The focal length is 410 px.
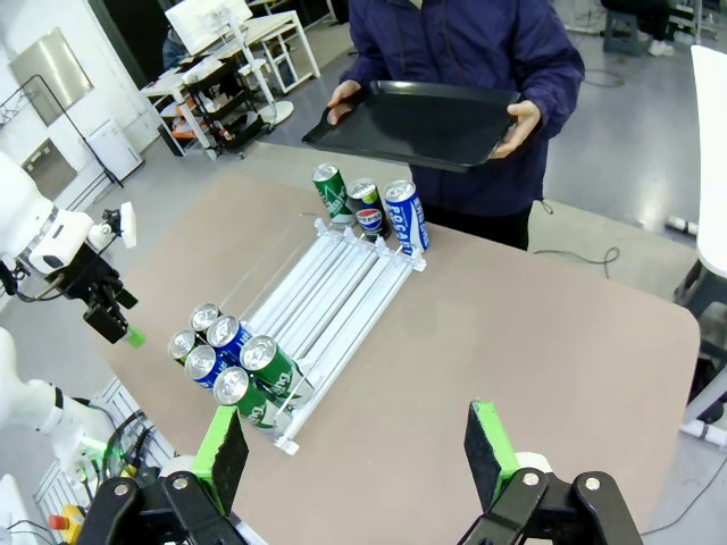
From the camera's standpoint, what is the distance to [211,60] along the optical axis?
2446 millimetres

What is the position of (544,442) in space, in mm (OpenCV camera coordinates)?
(234, 196, 457)

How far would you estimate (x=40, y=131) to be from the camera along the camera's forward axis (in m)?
2.713

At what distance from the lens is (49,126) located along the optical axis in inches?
109.15

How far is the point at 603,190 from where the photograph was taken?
5.578ft

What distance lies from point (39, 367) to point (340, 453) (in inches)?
108.97

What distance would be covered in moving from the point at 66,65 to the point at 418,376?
3.969 meters

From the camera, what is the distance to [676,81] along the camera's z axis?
1.945 meters

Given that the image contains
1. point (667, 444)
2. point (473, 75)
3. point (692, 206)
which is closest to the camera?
point (667, 444)

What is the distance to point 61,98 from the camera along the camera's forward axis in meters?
2.748

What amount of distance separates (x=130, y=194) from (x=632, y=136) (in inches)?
146.91

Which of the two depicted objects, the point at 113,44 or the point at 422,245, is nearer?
the point at 422,245

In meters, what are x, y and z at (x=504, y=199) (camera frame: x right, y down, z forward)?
(0.290, -0.169, 0.767)

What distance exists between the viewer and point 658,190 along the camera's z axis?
61.05 inches

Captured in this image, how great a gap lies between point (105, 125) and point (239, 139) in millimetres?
1440

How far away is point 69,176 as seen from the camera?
3112mm

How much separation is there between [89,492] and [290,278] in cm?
63.7

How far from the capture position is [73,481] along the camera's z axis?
27.54 inches

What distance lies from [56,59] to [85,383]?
2.860m

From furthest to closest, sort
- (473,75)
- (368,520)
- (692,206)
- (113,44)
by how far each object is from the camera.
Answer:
(113,44), (692,206), (473,75), (368,520)

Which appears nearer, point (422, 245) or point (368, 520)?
point (368, 520)

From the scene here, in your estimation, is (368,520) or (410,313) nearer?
(368,520)

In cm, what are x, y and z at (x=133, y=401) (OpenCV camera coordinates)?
(-50.8, 26.3, 82.3)
